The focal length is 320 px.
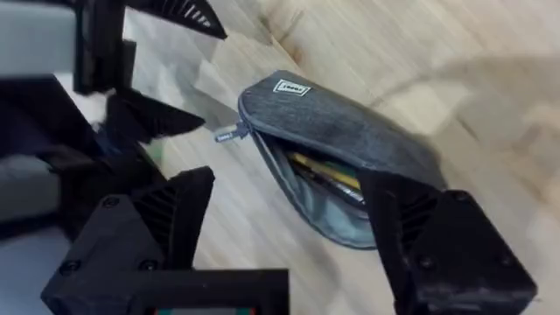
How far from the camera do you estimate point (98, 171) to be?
43.8 centimetres

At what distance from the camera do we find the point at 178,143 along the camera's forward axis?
494 millimetres

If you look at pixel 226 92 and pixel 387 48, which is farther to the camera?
pixel 226 92

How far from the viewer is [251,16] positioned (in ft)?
1.308

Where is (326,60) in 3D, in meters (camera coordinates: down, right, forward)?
(-0.106, 0.050, 0.369)

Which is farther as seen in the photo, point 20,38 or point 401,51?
point 401,51

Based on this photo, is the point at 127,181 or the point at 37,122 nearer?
the point at 127,181

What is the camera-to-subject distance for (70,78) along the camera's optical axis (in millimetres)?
573

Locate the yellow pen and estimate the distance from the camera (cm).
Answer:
(325, 171), 35.5 cm

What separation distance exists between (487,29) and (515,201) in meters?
0.169

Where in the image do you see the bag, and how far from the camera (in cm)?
(337,150), 30.1 cm

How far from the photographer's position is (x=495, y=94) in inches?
12.01

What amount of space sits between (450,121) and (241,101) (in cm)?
21.7

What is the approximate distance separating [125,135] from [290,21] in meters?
0.230

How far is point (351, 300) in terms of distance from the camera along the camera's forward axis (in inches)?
16.49

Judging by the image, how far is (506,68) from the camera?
0.298 m

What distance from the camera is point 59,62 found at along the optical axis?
29.7cm

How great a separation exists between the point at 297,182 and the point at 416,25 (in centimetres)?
19.8

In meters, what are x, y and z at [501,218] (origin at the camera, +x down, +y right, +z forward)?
(0.066, 0.220, 0.323)
